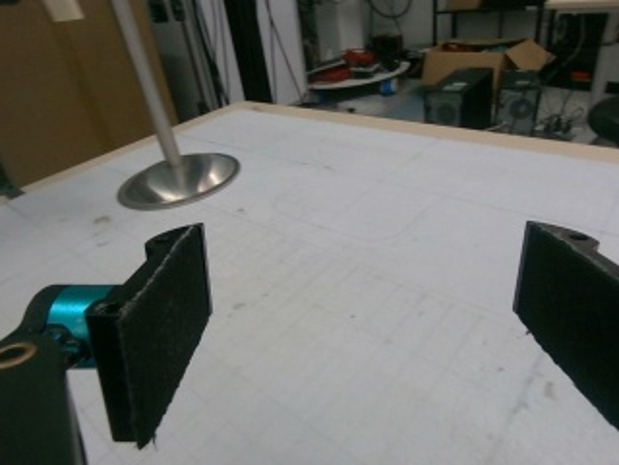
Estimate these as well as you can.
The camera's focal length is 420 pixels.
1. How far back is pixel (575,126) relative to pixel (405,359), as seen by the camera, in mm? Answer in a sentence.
The difference in camera distance, pixel (575,126) minus pixel (405,359), is 1637mm.
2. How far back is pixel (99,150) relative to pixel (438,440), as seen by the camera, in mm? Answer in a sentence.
The difference in camera distance, pixel (99,150) minus pixel (438,440), is 1606mm.
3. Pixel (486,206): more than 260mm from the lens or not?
Yes.
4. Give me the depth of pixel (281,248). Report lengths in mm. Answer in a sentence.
By my estimate, pixel (281,248) is 360mm from the camera.
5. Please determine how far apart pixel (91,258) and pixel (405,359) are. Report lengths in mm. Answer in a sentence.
Going straight from pixel (91,258) to pixel (405,359) covers 300mm.
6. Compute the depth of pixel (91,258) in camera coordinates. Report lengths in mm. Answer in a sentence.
The distance between the lens and pixel (91,258) is 391mm.
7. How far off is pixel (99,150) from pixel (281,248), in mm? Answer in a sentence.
The distance from pixel (281,248) to pixel (99,150) is 1728mm.
